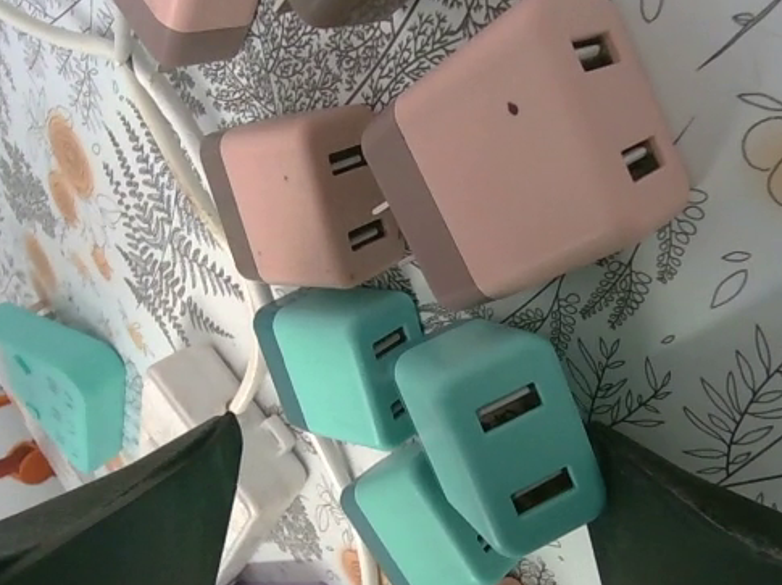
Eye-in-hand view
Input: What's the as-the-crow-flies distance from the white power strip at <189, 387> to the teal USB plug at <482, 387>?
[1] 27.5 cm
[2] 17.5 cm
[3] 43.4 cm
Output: 2
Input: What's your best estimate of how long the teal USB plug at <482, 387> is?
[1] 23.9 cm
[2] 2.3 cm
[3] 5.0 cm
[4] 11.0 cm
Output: 3
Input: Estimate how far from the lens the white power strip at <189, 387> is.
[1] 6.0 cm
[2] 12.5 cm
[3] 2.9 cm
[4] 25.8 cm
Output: 4
